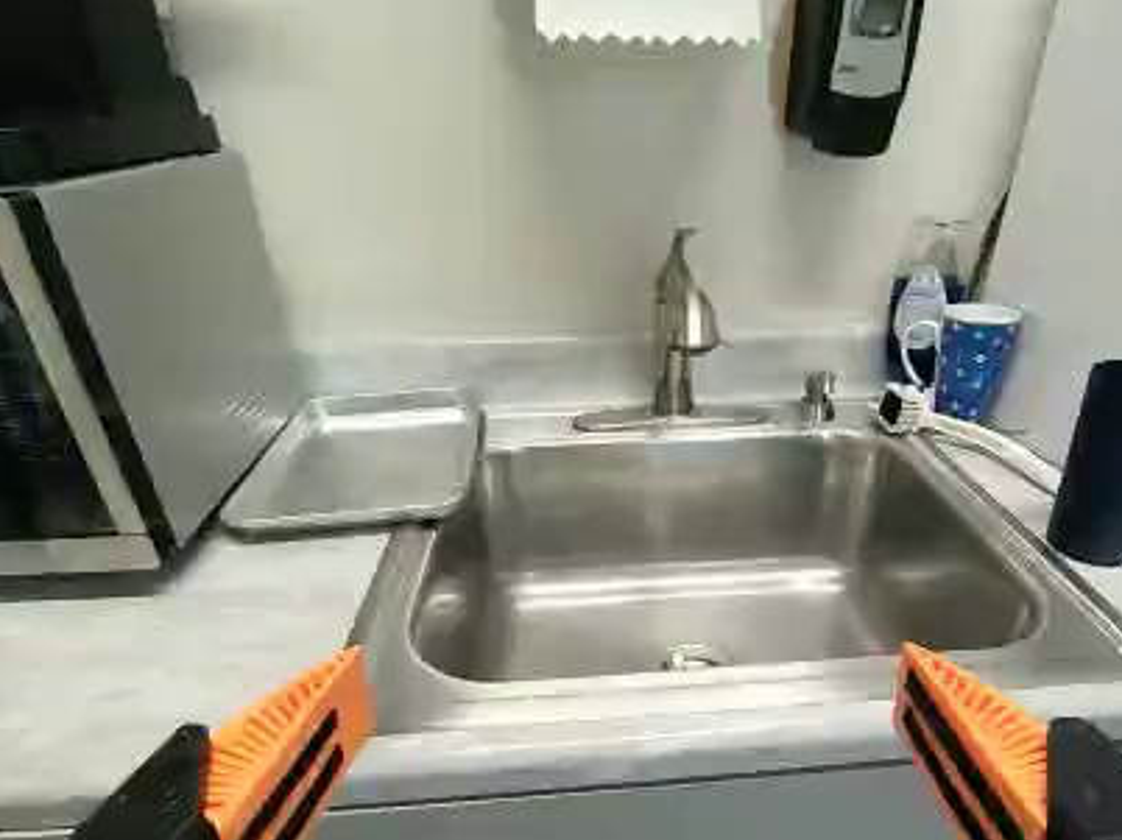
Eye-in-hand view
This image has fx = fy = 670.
(1) Range to the pale countertop seen at (54, 693)?
A. 346 millimetres
B. 484 millimetres
C. 678 millimetres
D. 949 millimetres
Solution: B.
(2) Which one is more in the foreground, the metal tray seen at (358, 459) or the sink seen at (729, 553)?
A. the metal tray
B. the sink
Solution: A.
(3) How wide is the patterned cup seen at (975, 366) from the gripper's point of view?
A. 123 millimetres
B. 197 millimetres
C. 77 millimetres
Solution: C.
(4) The patterned cup seen at (975, 366) — how long is it?
A. 91 millimetres
B. 139 millimetres
Solution: B.
(5) In three-dimensional space, how far apart are the patterned cup seen at (975, 366) and the metal tray seen at (358, 459)?
A. 375 millimetres
B. 2952 millimetres
C. 1484 millimetres
D. 746 millimetres
Solution: D.
